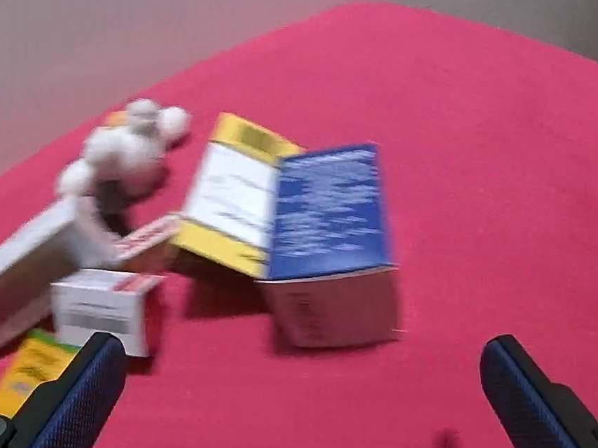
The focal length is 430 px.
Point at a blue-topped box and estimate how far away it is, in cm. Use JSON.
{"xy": [330, 270], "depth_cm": 15.8}
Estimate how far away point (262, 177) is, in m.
0.246
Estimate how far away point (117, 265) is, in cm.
22.8
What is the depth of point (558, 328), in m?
0.166
